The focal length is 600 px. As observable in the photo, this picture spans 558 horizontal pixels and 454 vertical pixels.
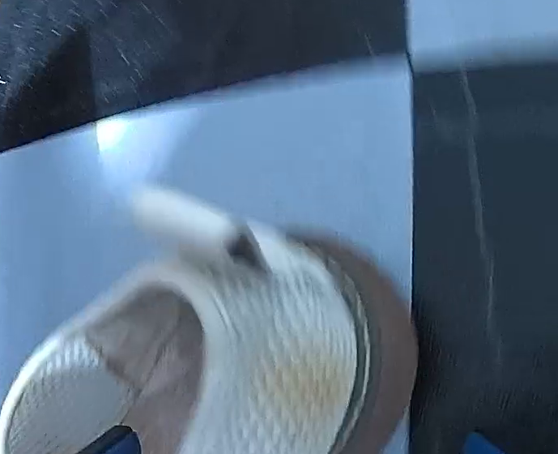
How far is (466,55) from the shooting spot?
0.685ft

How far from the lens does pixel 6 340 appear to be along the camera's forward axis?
0.271m

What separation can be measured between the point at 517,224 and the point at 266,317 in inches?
3.68

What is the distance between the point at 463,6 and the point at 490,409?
0.490 feet

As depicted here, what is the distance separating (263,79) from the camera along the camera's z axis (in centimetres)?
24.1

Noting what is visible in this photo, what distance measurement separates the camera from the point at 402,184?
20.3 cm

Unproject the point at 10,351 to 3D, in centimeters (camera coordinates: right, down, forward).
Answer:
(-13.2, 5.8, 26.8)

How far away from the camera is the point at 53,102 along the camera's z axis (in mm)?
301

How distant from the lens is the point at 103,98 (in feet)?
0.928

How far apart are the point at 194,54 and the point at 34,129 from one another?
103 mm

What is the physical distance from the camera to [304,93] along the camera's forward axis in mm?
229

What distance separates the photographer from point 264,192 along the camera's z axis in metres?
0.225

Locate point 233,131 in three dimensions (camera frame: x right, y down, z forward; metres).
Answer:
(-0.018, -0.038, 0.239)

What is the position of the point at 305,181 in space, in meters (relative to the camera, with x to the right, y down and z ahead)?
(0.010, -0.017, 0.219)

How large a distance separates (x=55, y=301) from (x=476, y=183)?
7.38 inches

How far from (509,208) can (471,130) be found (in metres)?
0.031

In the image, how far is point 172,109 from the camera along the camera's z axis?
259 millimetres

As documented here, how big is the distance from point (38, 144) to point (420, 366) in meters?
0.223
